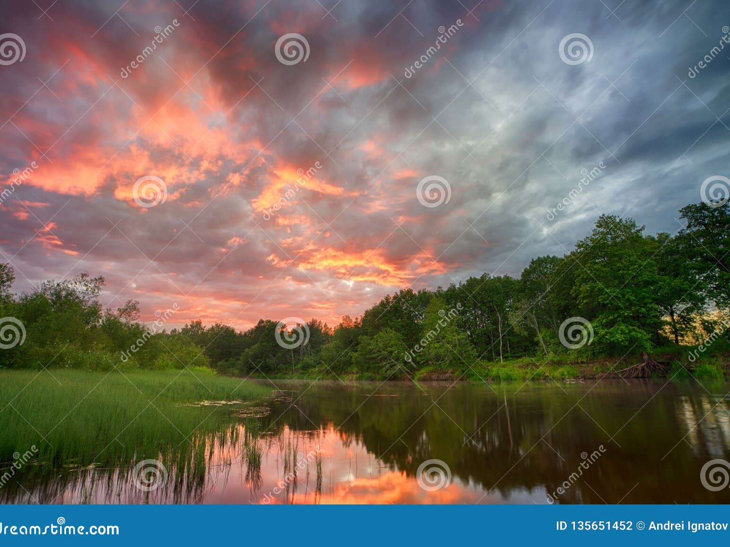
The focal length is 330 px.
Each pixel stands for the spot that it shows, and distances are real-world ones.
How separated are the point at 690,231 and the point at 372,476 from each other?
39.4 m

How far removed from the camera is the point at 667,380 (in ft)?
88.8

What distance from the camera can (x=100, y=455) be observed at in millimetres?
7607

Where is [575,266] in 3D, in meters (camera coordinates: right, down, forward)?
(25.58, -0.77, 40.37)

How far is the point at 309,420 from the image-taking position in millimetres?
16106

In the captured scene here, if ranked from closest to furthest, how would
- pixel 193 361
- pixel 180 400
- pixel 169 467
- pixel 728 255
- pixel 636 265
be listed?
1. pixel 169 467
2. pixel 180 400
3. pixel 728 255
4. pixel 636 265
5. pixel 193 361

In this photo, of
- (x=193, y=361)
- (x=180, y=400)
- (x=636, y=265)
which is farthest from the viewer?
(x=193, y=361)

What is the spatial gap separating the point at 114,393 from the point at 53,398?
325 centimetres

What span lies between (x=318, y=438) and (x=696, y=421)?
13109mm

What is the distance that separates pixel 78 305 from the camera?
111ft

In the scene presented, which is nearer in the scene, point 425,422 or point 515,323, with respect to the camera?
point 425,422

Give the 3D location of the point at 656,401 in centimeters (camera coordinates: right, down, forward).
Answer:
(1434, 632, 1633)

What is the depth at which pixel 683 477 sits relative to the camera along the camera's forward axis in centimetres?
660

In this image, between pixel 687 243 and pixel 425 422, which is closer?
pixel 425 422

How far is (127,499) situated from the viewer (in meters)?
5.62

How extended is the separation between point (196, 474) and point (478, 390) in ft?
84.9

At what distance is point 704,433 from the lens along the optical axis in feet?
32.2

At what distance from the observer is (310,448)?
10.1 m

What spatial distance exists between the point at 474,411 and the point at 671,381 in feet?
69.5

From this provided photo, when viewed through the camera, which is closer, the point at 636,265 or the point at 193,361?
the point at 636,265

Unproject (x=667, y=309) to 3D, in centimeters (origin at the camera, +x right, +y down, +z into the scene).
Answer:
(3052, 371, 3352)

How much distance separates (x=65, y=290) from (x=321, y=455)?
4115cm

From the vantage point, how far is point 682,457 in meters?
7.75
